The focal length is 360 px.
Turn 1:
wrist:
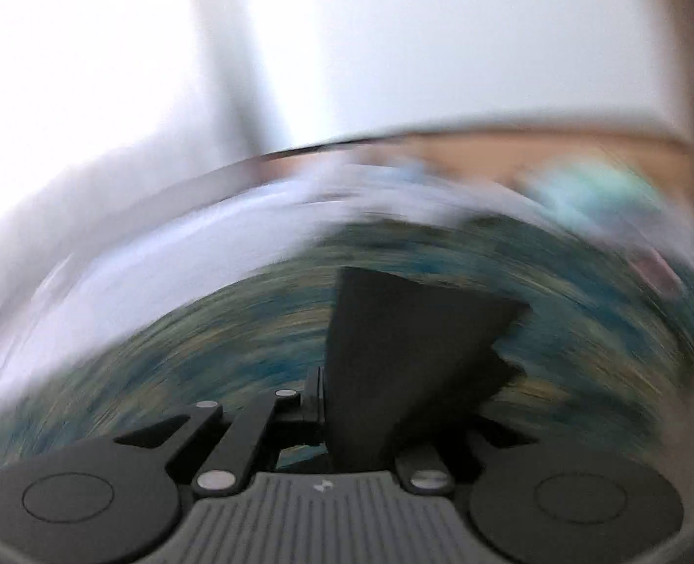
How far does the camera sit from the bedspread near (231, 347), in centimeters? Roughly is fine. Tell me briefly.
Close to 40 cm.
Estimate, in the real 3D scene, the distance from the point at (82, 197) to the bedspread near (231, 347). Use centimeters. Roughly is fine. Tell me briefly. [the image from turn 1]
Roughly 137 cm in a straight line.
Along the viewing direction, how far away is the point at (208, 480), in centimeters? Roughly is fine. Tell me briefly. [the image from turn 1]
5 cm from the camera.
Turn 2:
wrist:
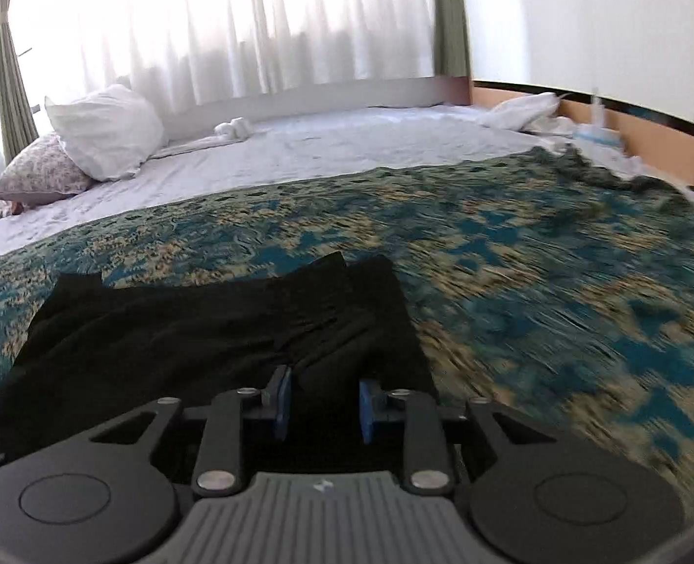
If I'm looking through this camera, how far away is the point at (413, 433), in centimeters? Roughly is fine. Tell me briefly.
Depth: 7 cm.
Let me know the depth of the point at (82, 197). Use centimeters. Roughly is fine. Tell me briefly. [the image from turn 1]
124 cm, roughly.
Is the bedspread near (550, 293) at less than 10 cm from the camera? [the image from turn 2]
No.
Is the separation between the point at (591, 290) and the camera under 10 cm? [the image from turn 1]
No.
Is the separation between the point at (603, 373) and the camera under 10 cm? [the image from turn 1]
No.
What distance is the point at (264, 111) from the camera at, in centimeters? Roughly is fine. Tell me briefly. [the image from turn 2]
It's about 149 cm away.
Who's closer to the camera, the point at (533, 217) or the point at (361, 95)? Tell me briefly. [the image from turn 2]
The point at (533, 217) sits closer.
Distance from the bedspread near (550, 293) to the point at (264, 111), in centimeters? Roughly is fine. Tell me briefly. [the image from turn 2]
Around 155 cm, point to point.
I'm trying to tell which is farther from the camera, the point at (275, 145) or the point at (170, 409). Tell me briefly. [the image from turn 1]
The farther one is the point at (275, 145).
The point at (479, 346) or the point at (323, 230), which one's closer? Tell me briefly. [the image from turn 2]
Going with the point at (479, 346).
